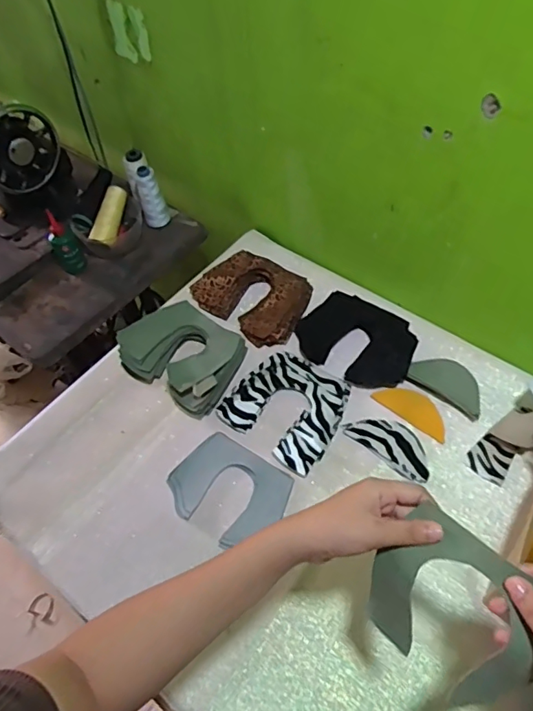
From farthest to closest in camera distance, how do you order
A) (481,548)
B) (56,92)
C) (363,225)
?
(56,92) > (363,225) > (481,548)

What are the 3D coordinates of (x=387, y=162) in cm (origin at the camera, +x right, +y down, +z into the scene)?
(15.3, -24.3, 64.8)

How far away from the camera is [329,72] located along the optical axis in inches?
23.80

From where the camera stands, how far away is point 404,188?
654 millimetres

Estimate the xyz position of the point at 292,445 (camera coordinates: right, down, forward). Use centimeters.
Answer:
(3.4, 11.8, 66.9)

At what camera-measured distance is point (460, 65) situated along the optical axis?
503 millimetres

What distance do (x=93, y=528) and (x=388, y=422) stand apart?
0.404 metres

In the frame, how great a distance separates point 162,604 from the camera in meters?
0.387

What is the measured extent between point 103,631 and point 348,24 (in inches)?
24.52

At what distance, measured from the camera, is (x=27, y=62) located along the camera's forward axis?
101.4 cm

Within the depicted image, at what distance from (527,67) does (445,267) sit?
0.843ft

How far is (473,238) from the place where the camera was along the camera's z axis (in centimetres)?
62.6

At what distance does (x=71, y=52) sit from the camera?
0.890 metres

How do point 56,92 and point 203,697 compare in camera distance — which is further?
point 56,92

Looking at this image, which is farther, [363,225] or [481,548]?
[363,225]

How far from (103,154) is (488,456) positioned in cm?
91.6

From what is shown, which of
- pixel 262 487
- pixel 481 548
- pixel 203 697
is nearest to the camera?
pixel 481 548

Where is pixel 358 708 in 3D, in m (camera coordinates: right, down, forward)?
(0.092, 0.355, 0.517)

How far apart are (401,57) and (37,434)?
65.0 cm

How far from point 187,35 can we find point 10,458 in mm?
639

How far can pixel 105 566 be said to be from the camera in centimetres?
61.4

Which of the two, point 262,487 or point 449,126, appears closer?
point 449,126

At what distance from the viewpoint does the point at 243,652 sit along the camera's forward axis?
0.552m
